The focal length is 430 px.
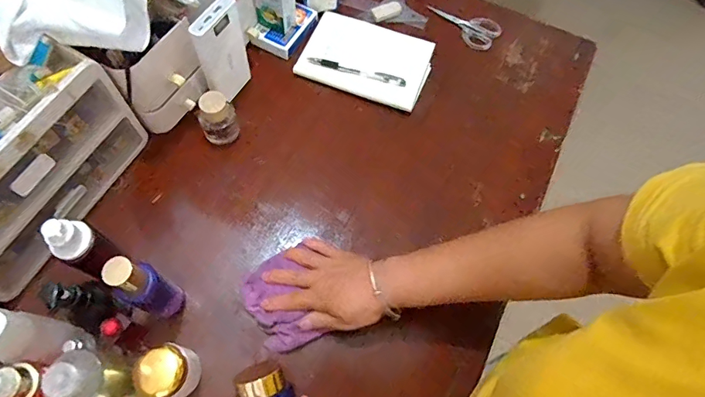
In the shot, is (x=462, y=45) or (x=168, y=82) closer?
(x=168, y=82)

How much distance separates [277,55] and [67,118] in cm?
32.8

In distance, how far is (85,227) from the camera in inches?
16.93

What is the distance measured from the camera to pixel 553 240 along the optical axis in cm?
43.3

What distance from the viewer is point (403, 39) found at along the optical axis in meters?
0.721

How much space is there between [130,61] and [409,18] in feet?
1.498

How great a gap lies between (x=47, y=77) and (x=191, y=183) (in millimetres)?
221

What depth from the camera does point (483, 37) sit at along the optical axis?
28.84 inches

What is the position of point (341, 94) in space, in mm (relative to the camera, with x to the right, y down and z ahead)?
(-20, -164, 676)

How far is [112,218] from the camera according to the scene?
1.890 feet

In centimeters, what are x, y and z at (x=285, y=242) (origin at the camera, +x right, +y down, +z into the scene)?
(-9.2, 5.8, 58.5)

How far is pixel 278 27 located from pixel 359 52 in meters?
0.137

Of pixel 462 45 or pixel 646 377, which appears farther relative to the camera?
pixel 462 45

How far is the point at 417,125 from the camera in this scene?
0.671m

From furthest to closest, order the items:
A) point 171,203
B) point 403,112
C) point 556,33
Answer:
point 556,33 > point 403,112 > point 171,203

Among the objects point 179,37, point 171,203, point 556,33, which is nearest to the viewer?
point 179,37

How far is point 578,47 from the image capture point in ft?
2.436

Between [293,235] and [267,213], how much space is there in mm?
49

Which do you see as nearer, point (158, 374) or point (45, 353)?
point (45, 353)

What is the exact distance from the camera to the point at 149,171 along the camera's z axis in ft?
1.963

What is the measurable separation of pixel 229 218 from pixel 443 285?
302 mm

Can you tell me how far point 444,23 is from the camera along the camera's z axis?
73.9 cm

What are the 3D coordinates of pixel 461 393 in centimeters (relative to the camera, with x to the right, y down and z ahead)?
(12.5, 22.6, 53.6)
